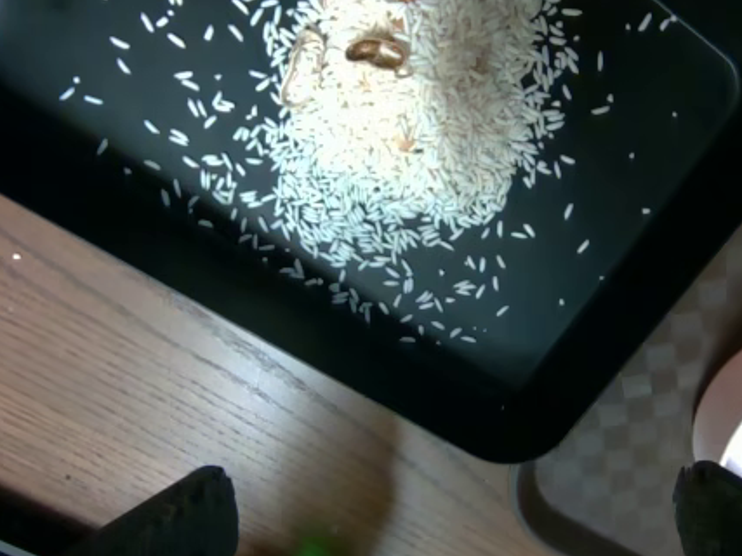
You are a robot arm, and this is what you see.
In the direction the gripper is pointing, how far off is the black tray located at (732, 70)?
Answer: approx. 156 mm
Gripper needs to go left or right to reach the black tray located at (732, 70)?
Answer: right
